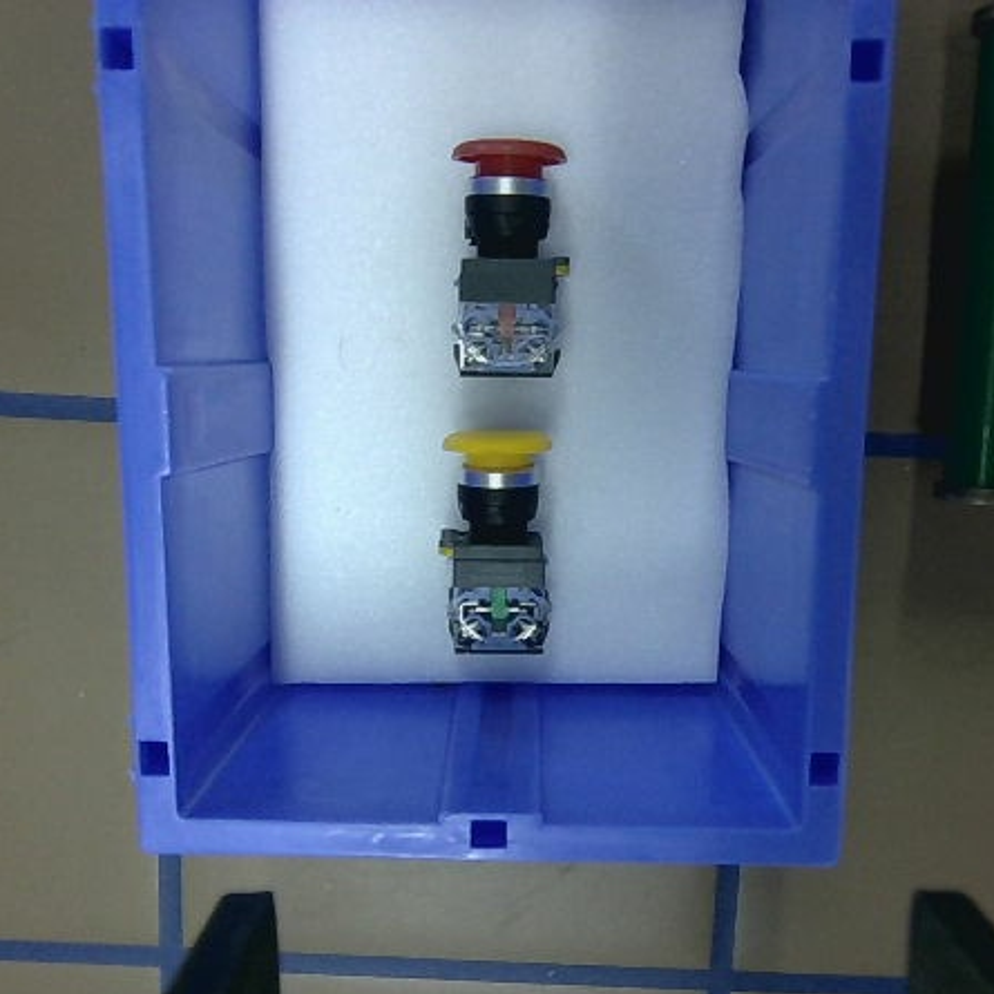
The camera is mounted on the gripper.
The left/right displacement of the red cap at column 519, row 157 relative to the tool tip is 0.6 inches left.
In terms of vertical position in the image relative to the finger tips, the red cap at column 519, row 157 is further up.
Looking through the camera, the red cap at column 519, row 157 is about 13.3 inches away.
